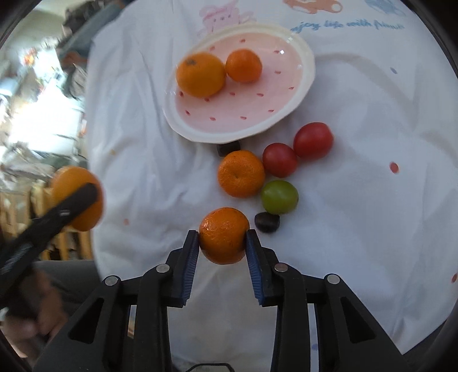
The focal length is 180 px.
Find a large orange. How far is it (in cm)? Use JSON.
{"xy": [223, 227], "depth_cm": 11.5}
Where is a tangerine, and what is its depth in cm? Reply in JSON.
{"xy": [201, 74], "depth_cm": 16.2}
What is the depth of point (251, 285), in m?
0.141
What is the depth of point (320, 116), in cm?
13.8
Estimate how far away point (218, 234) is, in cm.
11.4
